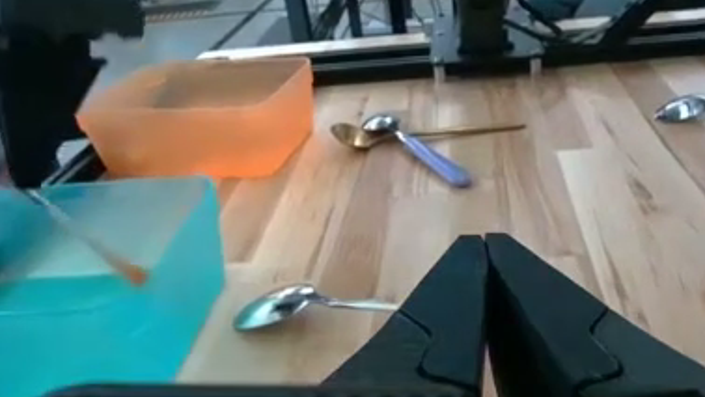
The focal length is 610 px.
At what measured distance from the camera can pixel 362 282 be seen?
0.380 meters

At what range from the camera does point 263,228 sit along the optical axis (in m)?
0.454

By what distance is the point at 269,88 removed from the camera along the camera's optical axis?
60.3cm

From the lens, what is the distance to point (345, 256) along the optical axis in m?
0.407

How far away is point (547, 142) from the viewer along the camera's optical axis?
1.634 feet

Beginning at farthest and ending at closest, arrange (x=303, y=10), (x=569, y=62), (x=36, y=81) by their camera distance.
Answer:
(x=303, y=10) > (x=569, y=62) > (x=36, y=81)

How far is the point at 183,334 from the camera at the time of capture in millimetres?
347

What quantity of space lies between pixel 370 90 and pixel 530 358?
61.0 cm

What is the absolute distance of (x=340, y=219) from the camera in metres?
0.450

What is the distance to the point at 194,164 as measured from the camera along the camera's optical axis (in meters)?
0.542

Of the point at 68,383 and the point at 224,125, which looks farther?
the point at 224,125

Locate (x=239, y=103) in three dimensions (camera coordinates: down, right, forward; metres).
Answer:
(-0.095, -0.110, 0.615)

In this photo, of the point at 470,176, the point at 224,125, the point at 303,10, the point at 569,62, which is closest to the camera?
the point at 470,176

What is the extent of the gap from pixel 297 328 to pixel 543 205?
0.190 metres

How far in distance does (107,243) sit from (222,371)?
0.468ft

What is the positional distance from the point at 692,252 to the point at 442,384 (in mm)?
350

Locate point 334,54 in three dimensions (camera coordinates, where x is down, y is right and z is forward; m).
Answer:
(-0.178, -0.020, 0.746)

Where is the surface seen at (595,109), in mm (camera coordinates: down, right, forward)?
(-83, 227, 537)

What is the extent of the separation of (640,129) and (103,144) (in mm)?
466

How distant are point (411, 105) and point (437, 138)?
90mm

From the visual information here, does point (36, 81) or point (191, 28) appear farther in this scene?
point (191, 28)

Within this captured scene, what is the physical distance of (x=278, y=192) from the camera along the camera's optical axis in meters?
0.499

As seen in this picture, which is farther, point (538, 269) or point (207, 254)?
point (207, 254)
